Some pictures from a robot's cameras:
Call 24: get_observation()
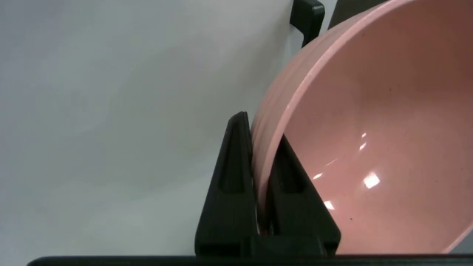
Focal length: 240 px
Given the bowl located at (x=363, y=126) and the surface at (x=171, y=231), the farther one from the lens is the surface at (x=171, y=231).
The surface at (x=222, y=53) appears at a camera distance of 16.5 cm.
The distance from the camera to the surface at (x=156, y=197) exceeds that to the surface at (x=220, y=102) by 5.2 cm.
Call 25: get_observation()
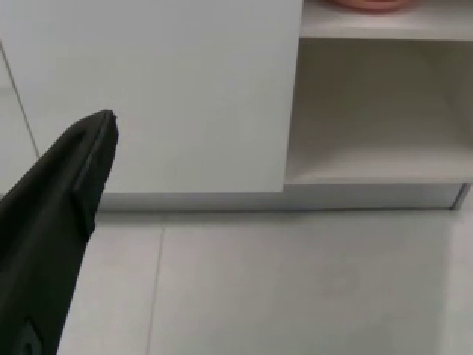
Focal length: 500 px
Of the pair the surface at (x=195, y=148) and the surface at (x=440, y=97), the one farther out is the surface at (x=440, y=97).
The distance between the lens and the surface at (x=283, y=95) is 70.7 cm.
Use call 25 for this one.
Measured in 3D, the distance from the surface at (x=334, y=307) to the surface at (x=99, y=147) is 75.3 cm.
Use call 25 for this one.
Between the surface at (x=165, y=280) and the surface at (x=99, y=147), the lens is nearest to the surface at (x=99, y=147).
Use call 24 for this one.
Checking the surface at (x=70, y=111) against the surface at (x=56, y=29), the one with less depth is the surface at (x=56, y=29).
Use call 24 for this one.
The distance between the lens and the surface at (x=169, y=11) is 13.0 cm.
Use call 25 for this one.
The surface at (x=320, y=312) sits 80.4 cm from the camera.
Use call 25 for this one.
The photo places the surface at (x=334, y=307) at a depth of 81.0 cm.
